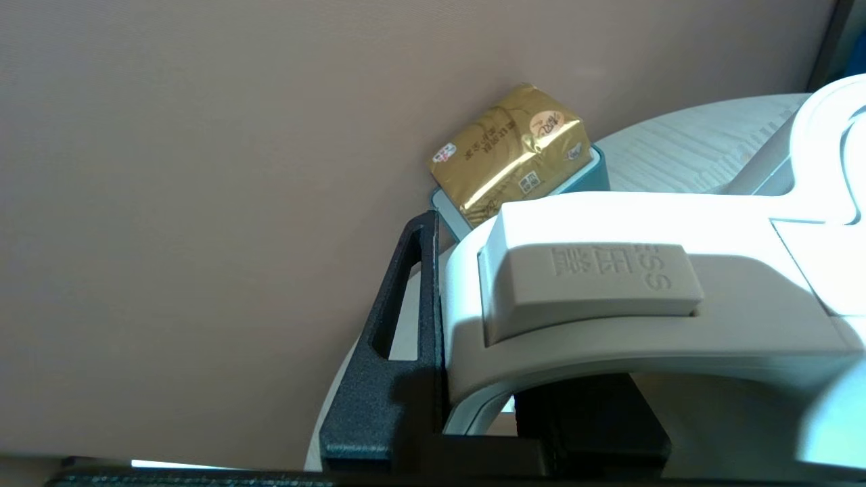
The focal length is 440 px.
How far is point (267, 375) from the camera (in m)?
0.614
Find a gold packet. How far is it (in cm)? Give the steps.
Position in the image: (511, 152)
Opposite edges: (447, 197), (574, 113)
Apparent size = sqrt((574 - 447)**2 + (197 - 113)**2) = 152 px
Real size ~ 13.7 cm
Depth = focal length * real size / apparent size = 440 * 13.7 / 152 = 39.7 cm
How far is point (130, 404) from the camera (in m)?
0.525
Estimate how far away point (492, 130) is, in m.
0.428
